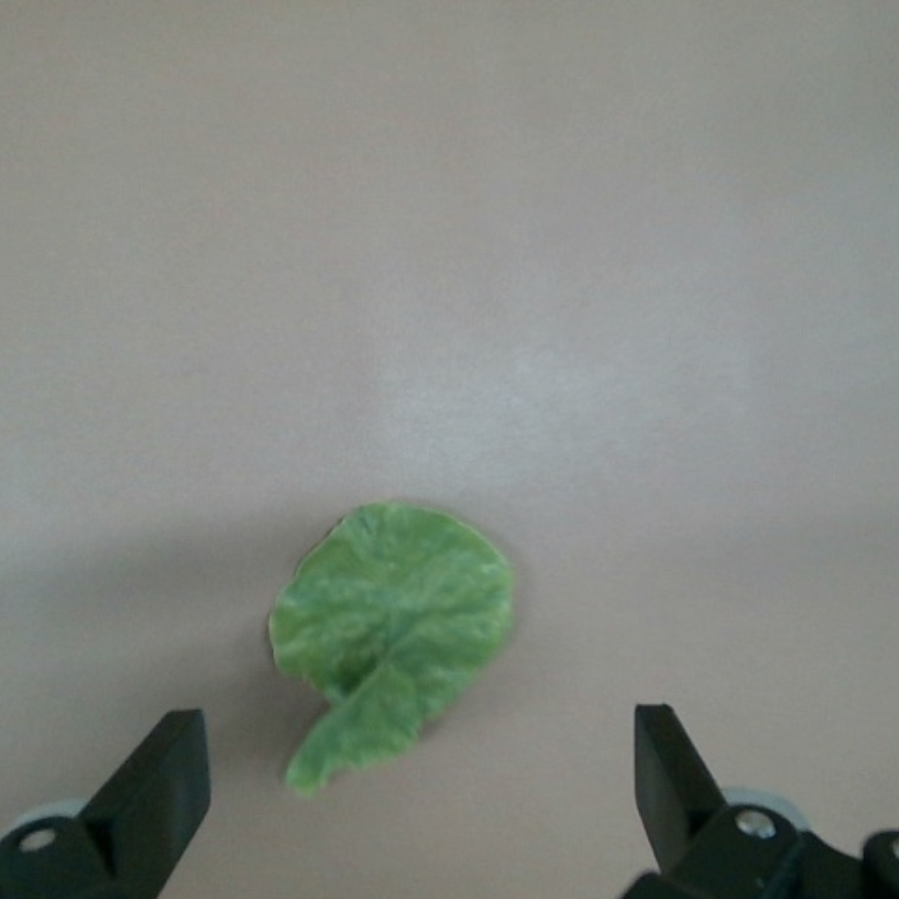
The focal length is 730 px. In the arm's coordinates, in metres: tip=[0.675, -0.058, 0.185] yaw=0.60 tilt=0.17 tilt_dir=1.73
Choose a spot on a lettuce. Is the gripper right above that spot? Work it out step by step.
Lettuce: pixel (392, 645)
Where the gripper would land: (416, 590)
Gap right in the image ≈ -0.012 m
Gap up in the image ≈ -0.027 m
Image right, in the arm's axes = (cos(yaw), sin(yaw)) = (cos(0.60), sin(0.60)) = (0.825, 0.565)
Image up, in the arm's axes = (-sin(yaw), cos(yaw)) = (-0.565, 0.825)
Move = gap right × image right + gap up × image up = -0.012 × (0.825, 0.565) + (-0.027) × (-0.565, 0.825) = (0.005, -0.029) m
New position = tip + move = (0.675, -0.058) + (0.005, -0.029) = (0.680, -0.087) m
Distance to move = √(0.005² + (-0.029)²) = 0.029 m
Lined up (within 0.02 m)? 0.029 ≥ 0.02, so no
